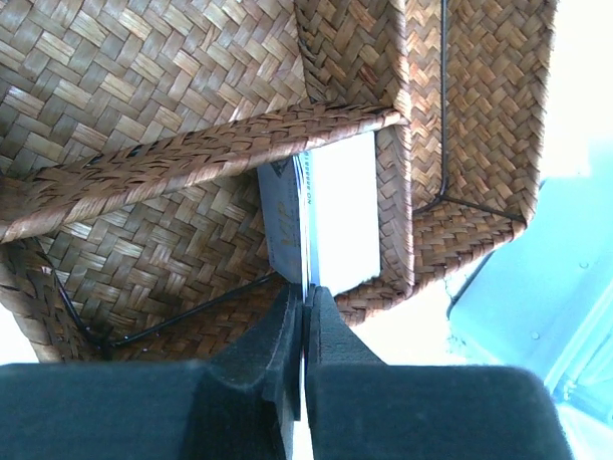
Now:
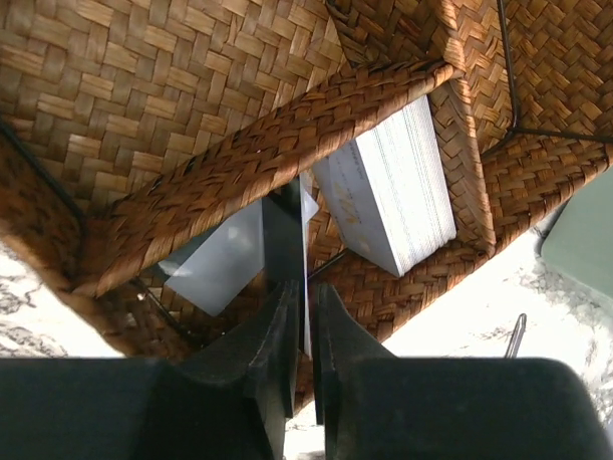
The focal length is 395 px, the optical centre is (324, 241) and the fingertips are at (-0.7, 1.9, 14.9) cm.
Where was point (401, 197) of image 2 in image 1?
[338, 222]
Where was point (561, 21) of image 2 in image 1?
[488, 112]
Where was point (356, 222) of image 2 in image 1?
[291, 244]
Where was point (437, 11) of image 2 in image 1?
[394, 65]
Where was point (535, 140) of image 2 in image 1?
[457, 208]
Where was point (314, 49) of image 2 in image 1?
[280, 78]
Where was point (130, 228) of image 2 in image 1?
[57, 191]
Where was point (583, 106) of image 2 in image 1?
[498, 186]
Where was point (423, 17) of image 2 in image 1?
[382, 68]
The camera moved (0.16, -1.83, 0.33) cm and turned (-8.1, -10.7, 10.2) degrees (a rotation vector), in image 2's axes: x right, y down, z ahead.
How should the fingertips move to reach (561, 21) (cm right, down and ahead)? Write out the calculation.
Match in image 1: (488, 112)
Lens distortion: small
With the camera's turn undone = (488, 112) rotated by (8.1, 10.7, -10.2) degrees = (561, -10)
Disparity in y = -10 - 21 = -31 px
Pixels from centre = -10 - 241 = -251 px
Depth = (focal length × move down - pixels from centre × move ahead) / disparity = (395 × (-1.83) - (-251) × 0.33) / (-31) = (-722.85 - (-82.83)) / (-31) = -640.02 / (-31) = 20.6 cm
Right of the camera ≈ 12.6 cm
Down from the camera ≈ -11.7 cm
From the fingertips = (right, down, depth) - fingertips = (12.6, -11.7, 20.6) - (-0.7, 1.9, 14.9) = (13.3, -13.6, 5.7) cm
Would the fingertips close on that exact spot? no
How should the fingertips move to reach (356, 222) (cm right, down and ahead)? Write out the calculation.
Match in image 1: (291, 244)
Lens distortion: small
With the camera's turn undone = (291, 244) rotated by (8.1, 10.7, -10.2) degrees = (361, 187)
Disparity in y = 187 - 222 = -35 px
Pixels from centre = 187 - 241 = -54 px
Depth = (focal length × move down - pixels from centre × move ahead) / disparity = (395 × (-1.83) - (-54) × 0.33) / (-35) = (-722.85 - (-17.82)) / (-35) = -705.03 / (-35) = 20.1 cm
Right of the camera = (x - centre x) × depth / focal length = (356 - 324) × 20.1 / 395 = 1.6 cm
Down from the camera = (y - centre y) × depth / focal length = (222 - 241) × 20.1 / 395 = -1.0 cm
From the fingertips = (right, down, depth) - fingertips = (1.6, -1.0, 20.1) - (-0.7, 1.9, 14.9) = (2.3, -2.9, 5.2) cm
Would the fingertips close on that exact spot? no
